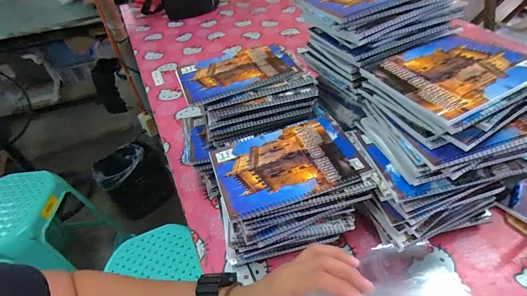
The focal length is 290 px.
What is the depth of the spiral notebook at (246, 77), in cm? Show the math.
Endpoints: (182, 89), (295, 58)
Physical size ≈ 22.7 cm
Size in pixels = sqrt((295 - 182)^2 + (89 - 58)^2) = 117 px
Depth = focal length * physical size / size in pixels = 290 * 22.7 / 117 = 56.3 cm
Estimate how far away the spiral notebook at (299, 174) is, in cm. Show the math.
Endpoints: (220, 191), (354, 146)
Physical size ≈ 22.3 cm
Size in pixels = sqrt((354 - 220)^2 + (191 - 146)^2) = 141 px
Depth = focal length * physical size / size in pixels = 290 * 22.3 / 141 = 45.9 cm
